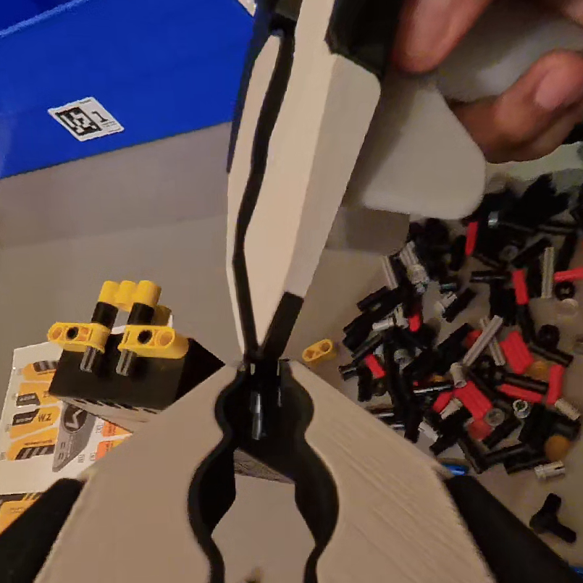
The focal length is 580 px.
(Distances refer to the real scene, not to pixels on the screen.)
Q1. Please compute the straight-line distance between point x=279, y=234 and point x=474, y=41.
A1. 9.1cm

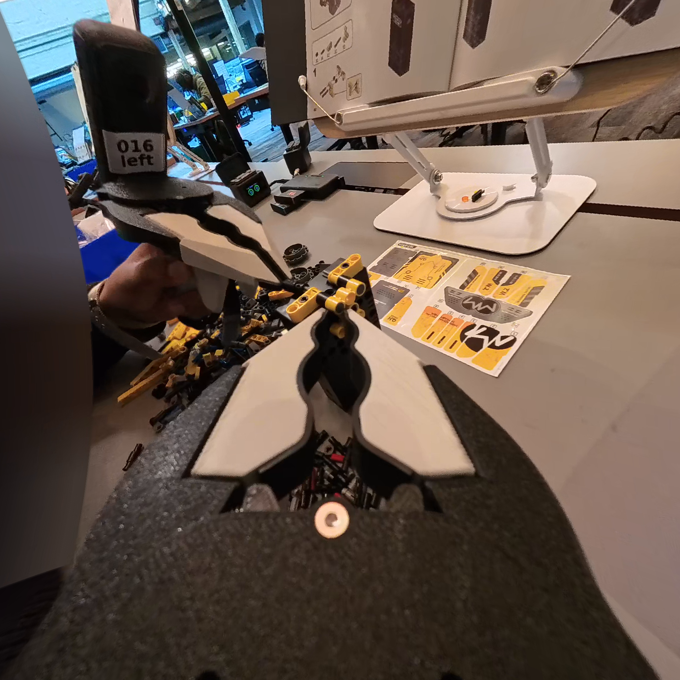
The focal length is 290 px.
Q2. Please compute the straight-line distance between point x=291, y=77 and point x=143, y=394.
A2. 41.5cm

